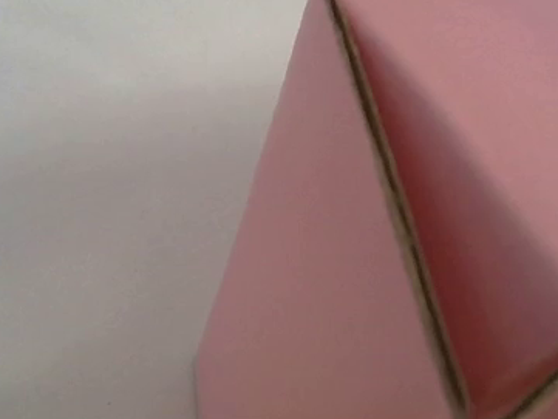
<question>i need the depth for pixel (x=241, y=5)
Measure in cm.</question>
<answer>The depth is 19.4 cm.</answer>
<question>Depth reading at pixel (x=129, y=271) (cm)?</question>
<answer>The depth is 14.1 cm.</answer>
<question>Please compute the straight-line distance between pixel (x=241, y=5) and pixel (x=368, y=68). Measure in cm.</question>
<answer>Straight line: 14.1 cm.</answer>
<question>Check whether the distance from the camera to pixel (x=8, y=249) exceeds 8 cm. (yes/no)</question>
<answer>Yes.</answer>
